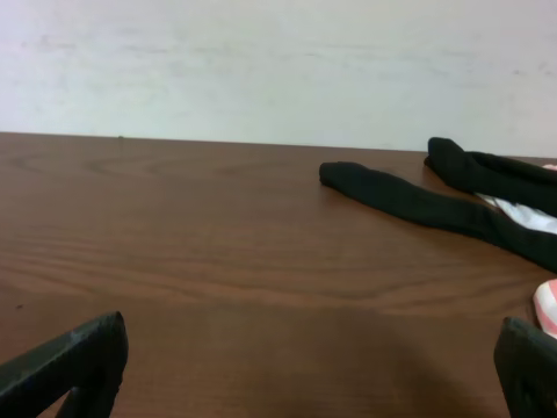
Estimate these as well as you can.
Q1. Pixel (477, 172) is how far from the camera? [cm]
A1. Approx. 45.6 centimeters

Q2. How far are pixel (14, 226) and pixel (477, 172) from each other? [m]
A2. Approx. 0.541 meters

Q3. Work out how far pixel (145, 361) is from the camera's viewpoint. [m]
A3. Approx. 0.281 meters

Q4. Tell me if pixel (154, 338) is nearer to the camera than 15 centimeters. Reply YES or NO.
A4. NO

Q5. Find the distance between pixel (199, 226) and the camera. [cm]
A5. Approx. 42.3 centimeters

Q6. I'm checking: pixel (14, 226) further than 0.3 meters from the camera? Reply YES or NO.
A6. YES

